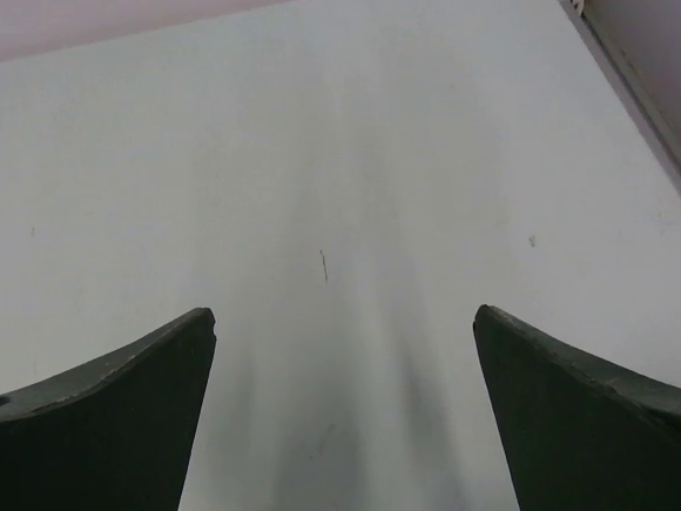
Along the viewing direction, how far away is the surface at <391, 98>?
about 37.6 cm

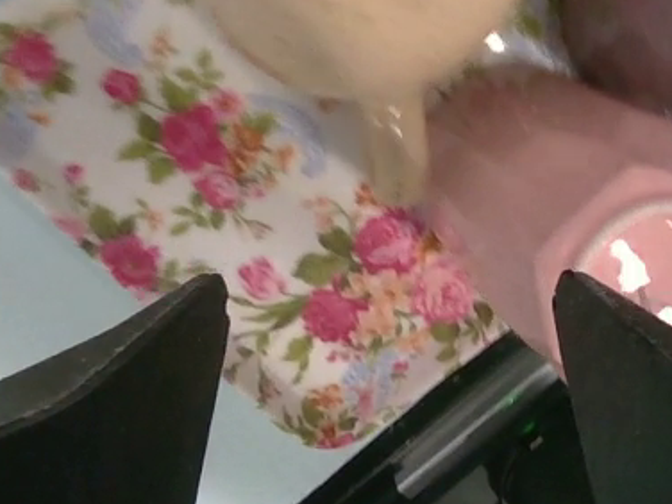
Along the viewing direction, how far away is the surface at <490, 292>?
about 19.9 cm

